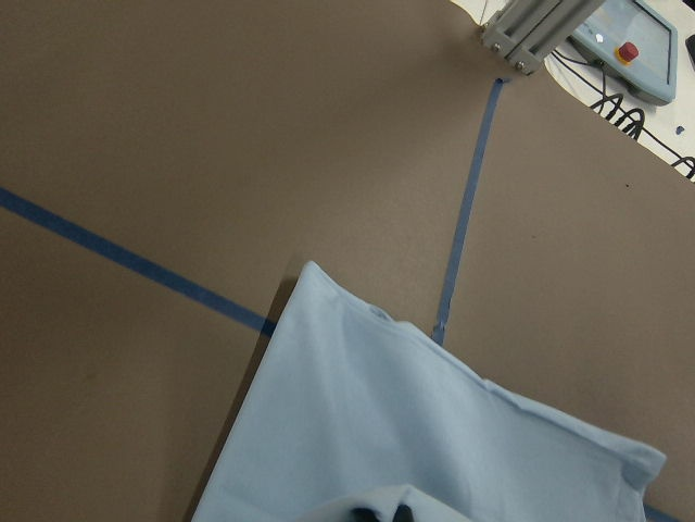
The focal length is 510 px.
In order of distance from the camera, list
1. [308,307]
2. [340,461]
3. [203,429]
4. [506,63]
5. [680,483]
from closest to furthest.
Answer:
[203,429] < [340,461] < [308,307] < [680,483] < [506,63]

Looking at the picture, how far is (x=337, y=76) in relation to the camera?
0.430 metres

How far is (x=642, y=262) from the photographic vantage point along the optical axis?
1.683ft

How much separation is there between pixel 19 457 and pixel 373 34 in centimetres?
42.1

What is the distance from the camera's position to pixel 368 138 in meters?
0.419

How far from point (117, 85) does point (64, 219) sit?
10.5cm

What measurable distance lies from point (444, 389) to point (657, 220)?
0.358 meters

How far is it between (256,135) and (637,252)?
1.310 feet

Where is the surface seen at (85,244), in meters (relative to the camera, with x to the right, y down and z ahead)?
(-0.154, -0.012, 0.295)

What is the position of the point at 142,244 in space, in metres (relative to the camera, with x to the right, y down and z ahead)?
(-0.126, -0.012, 0.310)

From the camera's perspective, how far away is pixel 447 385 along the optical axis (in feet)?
1.192

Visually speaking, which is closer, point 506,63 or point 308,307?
point 308,307

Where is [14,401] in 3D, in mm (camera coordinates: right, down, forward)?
(-168, 69, 253)

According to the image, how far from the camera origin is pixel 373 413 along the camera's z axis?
331 mm

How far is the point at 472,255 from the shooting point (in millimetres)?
420

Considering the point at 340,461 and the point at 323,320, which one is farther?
the point at 323,320

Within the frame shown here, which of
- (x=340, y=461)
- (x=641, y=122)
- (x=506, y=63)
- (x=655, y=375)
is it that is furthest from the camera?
(x=641, y=122)

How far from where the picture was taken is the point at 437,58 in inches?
19.42

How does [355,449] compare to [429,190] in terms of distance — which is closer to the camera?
[355,449]

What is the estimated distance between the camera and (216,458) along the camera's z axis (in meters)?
0.283

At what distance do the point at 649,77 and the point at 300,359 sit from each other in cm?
80.3

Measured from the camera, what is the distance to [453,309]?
39.0cm

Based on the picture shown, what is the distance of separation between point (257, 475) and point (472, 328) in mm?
194
